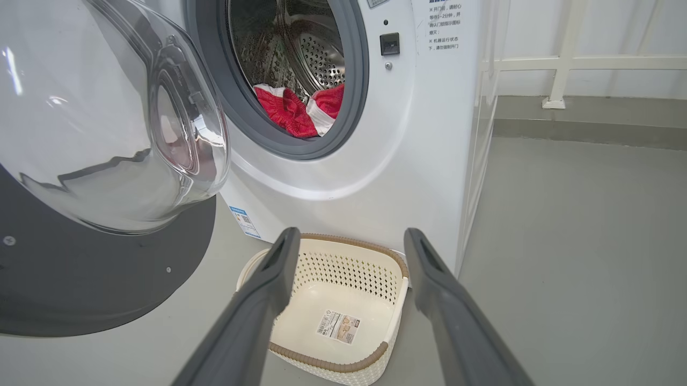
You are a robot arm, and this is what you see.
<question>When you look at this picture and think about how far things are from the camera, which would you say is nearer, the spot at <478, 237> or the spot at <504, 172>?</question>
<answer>The spot at <478, 237>, by the look of it.</answer>
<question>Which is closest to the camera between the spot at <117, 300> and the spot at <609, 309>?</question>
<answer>Going with the spot at <117, 300>.</answer>
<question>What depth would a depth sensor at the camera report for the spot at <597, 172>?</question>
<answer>The depth is 718 millimeters.</answer>
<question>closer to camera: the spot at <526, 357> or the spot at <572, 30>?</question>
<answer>It's the spot at <526, 357>.</answer>
